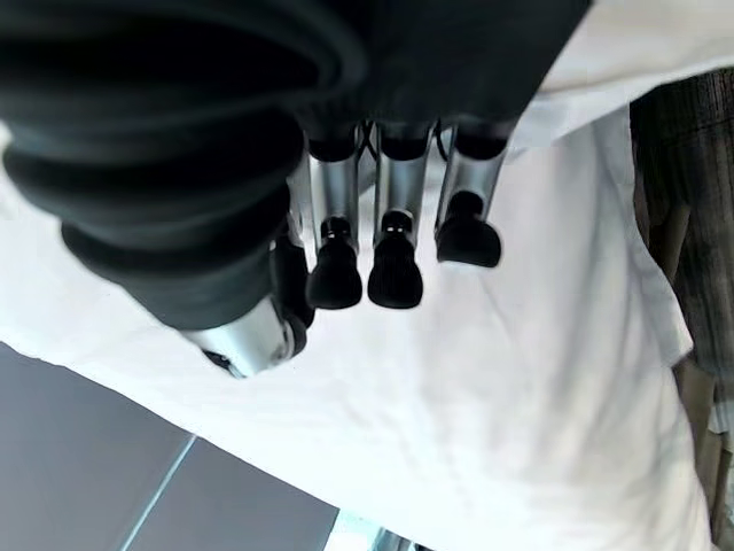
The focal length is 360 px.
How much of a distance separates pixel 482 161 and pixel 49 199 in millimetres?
102

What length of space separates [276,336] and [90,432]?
1113 mm

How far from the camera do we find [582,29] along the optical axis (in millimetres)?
123

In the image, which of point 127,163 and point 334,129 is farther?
point 334,129

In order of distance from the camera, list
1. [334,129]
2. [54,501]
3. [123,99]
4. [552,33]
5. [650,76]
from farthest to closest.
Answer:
[54,501] > [650,76] > [334,129] > [552,33] > [123,99]

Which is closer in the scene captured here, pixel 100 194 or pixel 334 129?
pixel 100 194

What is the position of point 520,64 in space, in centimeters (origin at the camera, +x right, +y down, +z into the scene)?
(3.3, -4.4, 7.1)

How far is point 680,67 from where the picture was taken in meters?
0.129

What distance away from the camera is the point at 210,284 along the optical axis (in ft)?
0.232

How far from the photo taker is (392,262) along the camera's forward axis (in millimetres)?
125

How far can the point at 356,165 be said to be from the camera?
12.3cm

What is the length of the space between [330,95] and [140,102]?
0.035 meters

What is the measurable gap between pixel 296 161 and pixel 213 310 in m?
0.037

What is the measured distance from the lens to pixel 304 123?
3.67 inches

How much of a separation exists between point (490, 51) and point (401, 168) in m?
0.056

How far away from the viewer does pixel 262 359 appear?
0.106m

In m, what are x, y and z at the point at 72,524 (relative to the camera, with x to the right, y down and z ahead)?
(-0.695, 0.580, 0.904)

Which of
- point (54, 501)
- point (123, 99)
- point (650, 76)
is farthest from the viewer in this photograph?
point (54, 501)

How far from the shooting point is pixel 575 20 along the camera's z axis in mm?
63

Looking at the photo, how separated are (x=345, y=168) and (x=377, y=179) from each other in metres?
0.015

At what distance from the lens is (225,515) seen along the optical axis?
111.5 centimetres

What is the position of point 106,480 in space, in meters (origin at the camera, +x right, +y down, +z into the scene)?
(-0.642, 0.493, 0.955)

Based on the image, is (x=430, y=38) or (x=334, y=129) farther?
(x=334, y=129)
